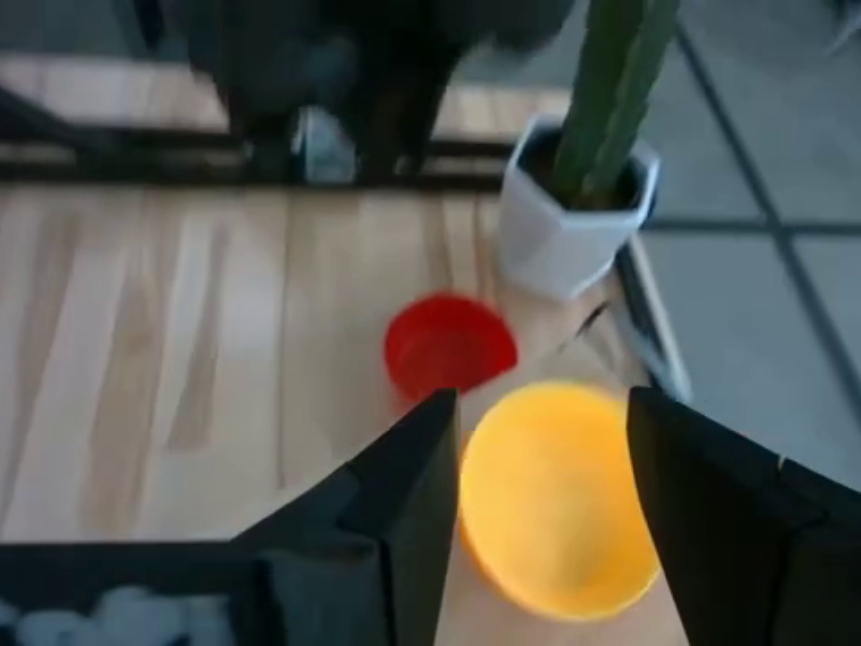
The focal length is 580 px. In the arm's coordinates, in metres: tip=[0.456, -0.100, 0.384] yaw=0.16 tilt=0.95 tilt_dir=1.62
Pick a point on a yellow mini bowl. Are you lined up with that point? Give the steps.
Yellow mini bowl: pixel (558, 539)
Where the gripper would land if it went straight down: (435, 633)
Gap right in the image ≈ 0.057 m
Gap up in the image ≈ 0.032 m
Image right, in the arm's axes = (cos(yaw), sin(yaw)) = (cos(0.16), sin(0.16)) = (0.987, 0.159)
Image up, in the arm's axes = (-sin(yaw), cos(yaw)) = (-0.159, 0.987)
Move = gap right * image right + gap up * image up = 0.057 * (0.987, 0.159) + 0.032 * (-0.159, 0.987) = (0.051, 0.041) m
Target = tip + move = (0.456, -0.100) + (0.051, 0.041) = (0.507, -0.059) m
Distance to move = sqrt(0.051^2 + 0.041^2) = 0.065 m
Lined up (within 0.02 m)? 0.065 >= 0.02, so no
